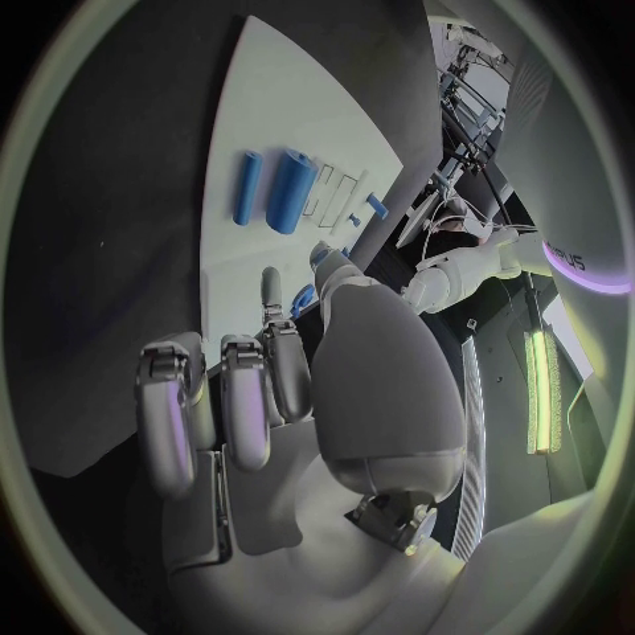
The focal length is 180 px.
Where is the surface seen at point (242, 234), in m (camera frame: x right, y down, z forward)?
(-0.071, -0.067, 0.168)

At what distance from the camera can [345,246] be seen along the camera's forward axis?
40.0 centimetres

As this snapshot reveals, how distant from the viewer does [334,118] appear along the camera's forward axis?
13.6cm

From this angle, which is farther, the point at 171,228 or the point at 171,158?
the point at 171,228

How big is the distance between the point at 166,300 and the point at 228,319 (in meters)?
0.108

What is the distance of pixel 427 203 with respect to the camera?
1.394 metres

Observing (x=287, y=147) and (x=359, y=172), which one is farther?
(x=359, y=172)

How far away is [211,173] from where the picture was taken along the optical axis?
10.1 cm

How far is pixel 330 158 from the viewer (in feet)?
0.574

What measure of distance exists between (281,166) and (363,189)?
0.635ft

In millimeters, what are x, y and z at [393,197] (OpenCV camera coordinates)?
(224, -262, 421)

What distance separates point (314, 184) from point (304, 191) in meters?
0.046

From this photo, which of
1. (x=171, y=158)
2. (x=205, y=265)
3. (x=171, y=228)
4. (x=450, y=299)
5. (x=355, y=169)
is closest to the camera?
(x=171, y=158)

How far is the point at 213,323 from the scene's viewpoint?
0.747 ft

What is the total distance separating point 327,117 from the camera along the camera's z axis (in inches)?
5.14

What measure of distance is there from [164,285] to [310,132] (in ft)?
0.580

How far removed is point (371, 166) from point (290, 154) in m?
0.179

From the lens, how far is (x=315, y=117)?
0.407 feet

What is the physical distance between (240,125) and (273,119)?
0.028 meters

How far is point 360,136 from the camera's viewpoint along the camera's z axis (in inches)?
6.98

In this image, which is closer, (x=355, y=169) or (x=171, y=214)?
(x=171, y=214)

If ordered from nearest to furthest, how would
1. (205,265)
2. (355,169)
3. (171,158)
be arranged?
(171,158)
(205,265)
(355,169)

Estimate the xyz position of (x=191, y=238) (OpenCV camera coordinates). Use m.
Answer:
(-0.104, -0.054, 0.128)
